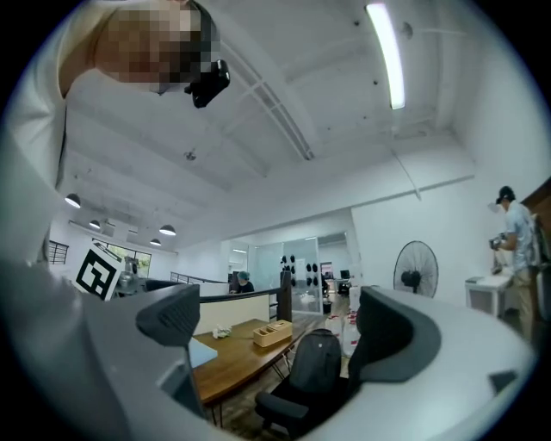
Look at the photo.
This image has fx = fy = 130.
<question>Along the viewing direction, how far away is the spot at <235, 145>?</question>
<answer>236.7 centimetres</answer>
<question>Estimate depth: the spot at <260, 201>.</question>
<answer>297.2 centimetres</answer>
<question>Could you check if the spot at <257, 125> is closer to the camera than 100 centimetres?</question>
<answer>no</answer>
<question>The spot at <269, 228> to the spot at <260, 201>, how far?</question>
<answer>68.4 centimetres</answer>
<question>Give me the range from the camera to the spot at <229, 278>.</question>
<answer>387.2 centimetres</answer>
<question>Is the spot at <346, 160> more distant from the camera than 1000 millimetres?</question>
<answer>yes</answer>
